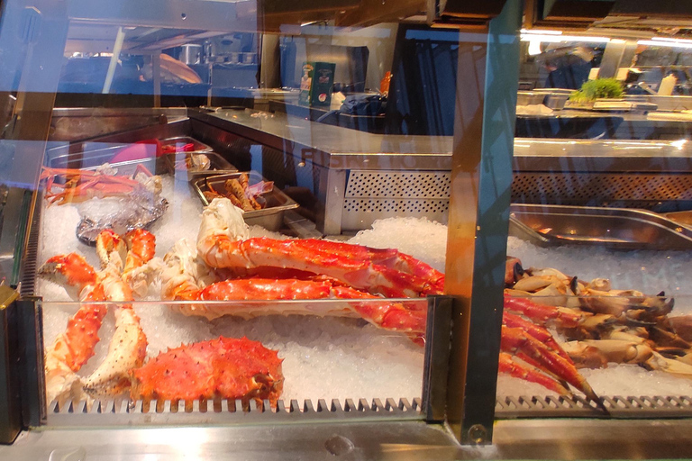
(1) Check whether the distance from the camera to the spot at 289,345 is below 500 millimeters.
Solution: No.
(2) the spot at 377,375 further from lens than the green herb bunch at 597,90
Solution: No.
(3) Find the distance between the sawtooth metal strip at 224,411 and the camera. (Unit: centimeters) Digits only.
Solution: 69.9
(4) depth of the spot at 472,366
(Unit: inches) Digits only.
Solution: 26.5
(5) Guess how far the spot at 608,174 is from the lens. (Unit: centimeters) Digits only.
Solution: 143.5
